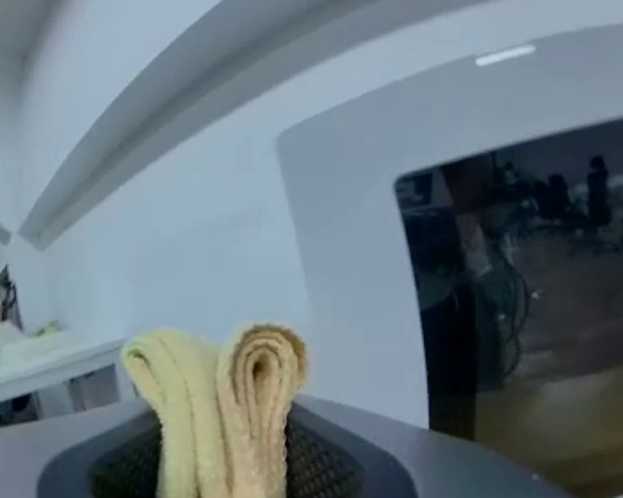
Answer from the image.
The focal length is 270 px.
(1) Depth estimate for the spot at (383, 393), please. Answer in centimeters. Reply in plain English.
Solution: Relative to the camera, the spot at (383, 393) sits at a depth of 11.2 centimeters.
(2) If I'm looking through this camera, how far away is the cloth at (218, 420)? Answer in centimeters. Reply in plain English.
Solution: The estimated depth of the cloth at (218, 420) from the camera is 6.7 centimeters.
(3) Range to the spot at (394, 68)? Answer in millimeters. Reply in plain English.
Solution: The spot at (394, 68) appears at a camera distance of 493 millimeters.
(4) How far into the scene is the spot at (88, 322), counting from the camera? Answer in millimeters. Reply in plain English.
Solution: The camera is separated from the spot at (88, 322) by 967 millimeters.
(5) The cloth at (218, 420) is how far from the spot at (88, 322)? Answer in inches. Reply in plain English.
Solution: From the spot at (88, 322) to the cloth at (218, 420) it is 55.1 inches.
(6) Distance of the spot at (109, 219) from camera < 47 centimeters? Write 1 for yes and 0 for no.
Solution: 0
